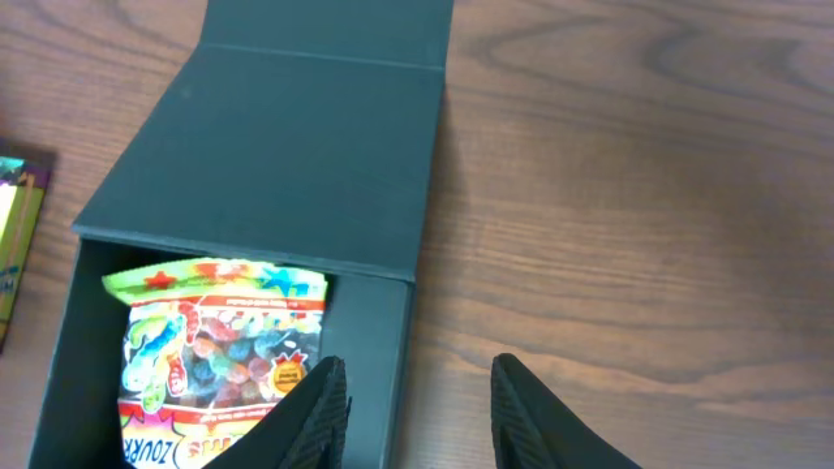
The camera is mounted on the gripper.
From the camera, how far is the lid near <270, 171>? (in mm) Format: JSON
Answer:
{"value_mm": 266}
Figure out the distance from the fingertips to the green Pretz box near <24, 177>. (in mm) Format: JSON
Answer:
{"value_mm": 366}
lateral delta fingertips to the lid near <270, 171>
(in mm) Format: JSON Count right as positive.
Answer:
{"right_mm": -91}
